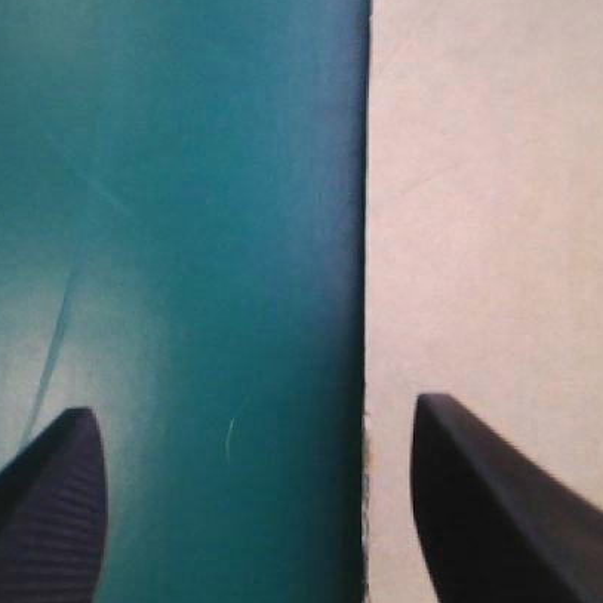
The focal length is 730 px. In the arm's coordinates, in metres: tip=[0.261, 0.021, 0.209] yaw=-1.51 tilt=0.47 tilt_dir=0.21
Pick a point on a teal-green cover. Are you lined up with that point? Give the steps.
Teal-green cover: at (70, 162)
Where the gripper would land: (283, 391)
Gap right in the picture ≈ -0.079 m
Gap up in the picture ≈ 0.088 m
Picture right, in the arm's axes = (cos(yaw), sin(yaw)) = (cos(-1.51), sin(-1.51)) = (0.061, -0.998)
Picture up, in the arm's axes = (-sin(yaw), cos(yaw)) = (0.998, 0.061)
Move = gap right × picture right + gap up × picture up = -0.079 × (0.061, -0.998) + 0.088 × (0.998, 0.061) = (0.083, 0.084) m
Target = tip + move = (0.261, 0.021) + (0.083, 0.084) = (0.344, 0.105) m
Distance to move = √(0.083² + 0.084²) = 0.118 m
Lined up (within 0.02 m)? 0.118 ≥ 0.02, so no
